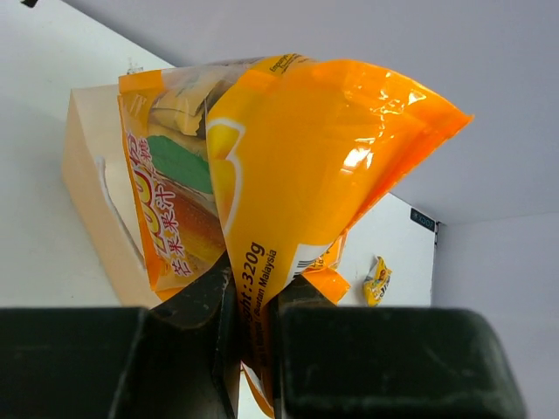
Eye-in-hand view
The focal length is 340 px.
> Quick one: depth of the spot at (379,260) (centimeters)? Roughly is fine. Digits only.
77
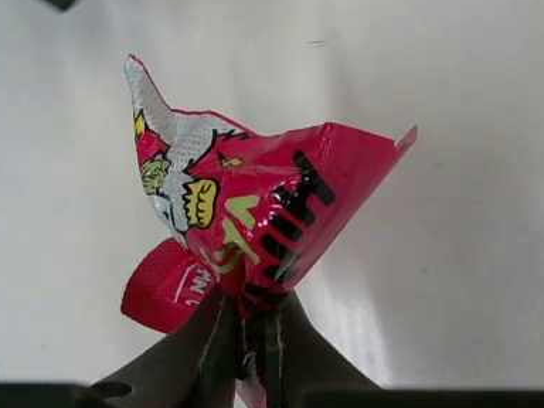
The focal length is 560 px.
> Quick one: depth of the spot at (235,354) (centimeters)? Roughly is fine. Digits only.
13
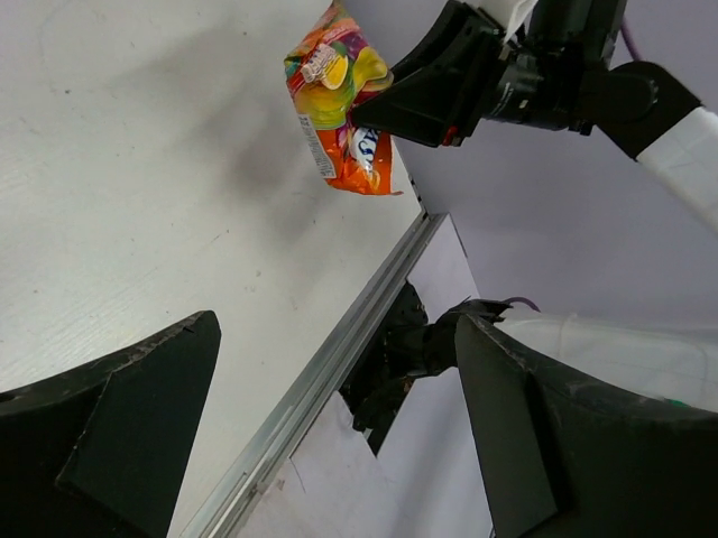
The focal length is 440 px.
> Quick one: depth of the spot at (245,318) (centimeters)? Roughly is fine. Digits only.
39
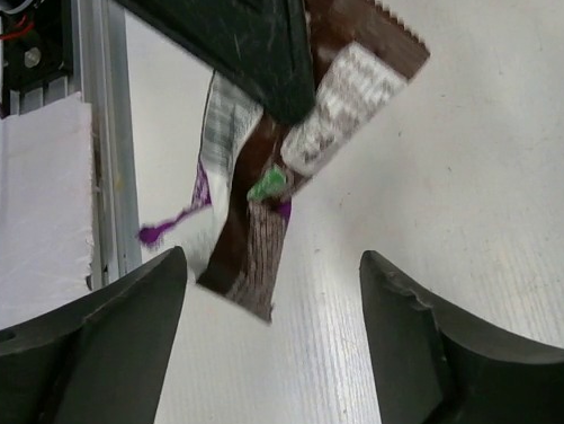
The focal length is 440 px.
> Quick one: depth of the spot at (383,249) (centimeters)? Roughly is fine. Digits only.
26
